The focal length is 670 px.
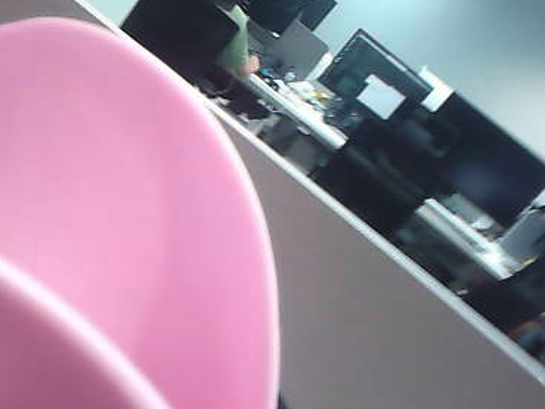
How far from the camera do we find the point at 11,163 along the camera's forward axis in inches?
4.83

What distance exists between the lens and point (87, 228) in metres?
0.12

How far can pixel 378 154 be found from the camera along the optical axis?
3602mm

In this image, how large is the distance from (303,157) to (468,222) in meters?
1.00

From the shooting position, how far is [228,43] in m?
3.00

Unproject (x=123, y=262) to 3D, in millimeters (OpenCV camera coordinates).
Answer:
(-26, 10, 116)

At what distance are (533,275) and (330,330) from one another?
10.987 ft

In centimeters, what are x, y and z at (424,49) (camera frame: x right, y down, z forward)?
(124.7, -127.8, 557.5)

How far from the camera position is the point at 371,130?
3574 mm

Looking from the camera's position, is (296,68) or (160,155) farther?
(296,68)

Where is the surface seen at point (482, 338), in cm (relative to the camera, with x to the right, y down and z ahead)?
(19.0, 12.1, 65.1)

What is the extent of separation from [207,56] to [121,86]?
9.644ft

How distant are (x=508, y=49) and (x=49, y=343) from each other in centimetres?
586.8

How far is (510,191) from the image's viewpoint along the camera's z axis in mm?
3914

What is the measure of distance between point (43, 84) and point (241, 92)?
3.42 m

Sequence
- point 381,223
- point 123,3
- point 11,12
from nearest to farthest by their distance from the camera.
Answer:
point 11,12 → point 123,3 → point 381,223

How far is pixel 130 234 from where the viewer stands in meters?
0.12

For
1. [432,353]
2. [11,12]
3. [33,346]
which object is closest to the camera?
[33,346]

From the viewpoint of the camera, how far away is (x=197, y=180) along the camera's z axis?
0.11 meters

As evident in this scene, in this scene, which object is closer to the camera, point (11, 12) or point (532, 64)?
point (11, 12)

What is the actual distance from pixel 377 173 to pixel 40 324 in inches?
140.21

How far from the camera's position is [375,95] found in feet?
12.19

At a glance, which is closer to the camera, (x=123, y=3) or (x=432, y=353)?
(x=432, y=353)
